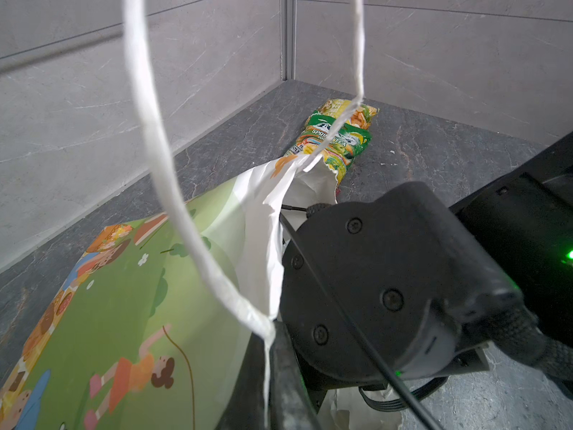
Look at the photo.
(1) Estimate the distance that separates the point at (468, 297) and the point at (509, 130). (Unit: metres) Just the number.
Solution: 0.723
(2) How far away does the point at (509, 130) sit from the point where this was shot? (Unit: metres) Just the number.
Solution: 0.588
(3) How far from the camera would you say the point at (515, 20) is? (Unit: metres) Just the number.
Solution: 0.480
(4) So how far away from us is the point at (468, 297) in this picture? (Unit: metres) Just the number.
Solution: 0.072
